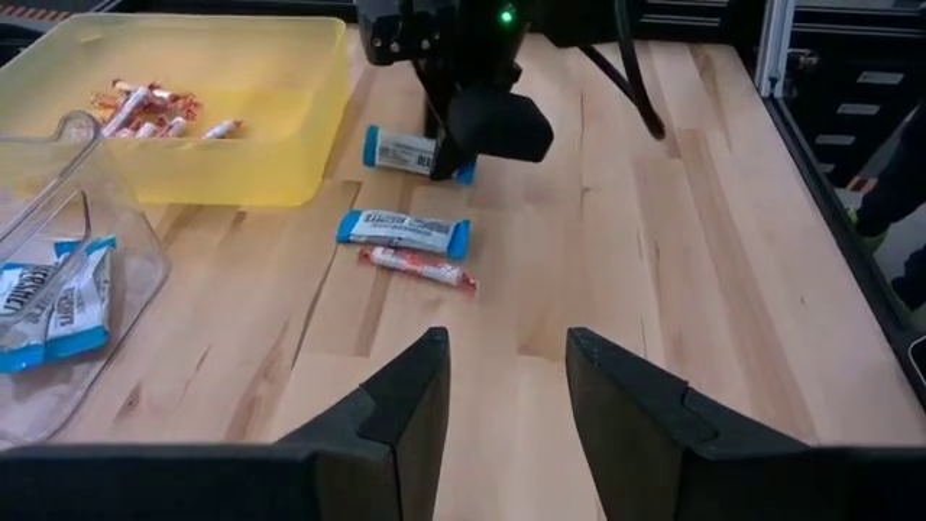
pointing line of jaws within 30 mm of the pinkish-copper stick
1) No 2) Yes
1
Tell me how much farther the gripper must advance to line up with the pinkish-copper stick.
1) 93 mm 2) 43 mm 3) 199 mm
3
